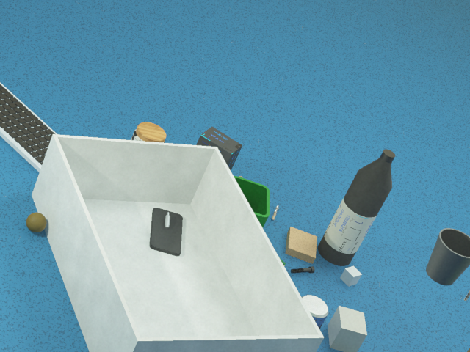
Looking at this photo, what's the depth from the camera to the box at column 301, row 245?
approx. 2.8 m
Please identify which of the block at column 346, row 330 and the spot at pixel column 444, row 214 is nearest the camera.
the block at column 346, row 330
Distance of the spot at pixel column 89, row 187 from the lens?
approx. 2.6 m
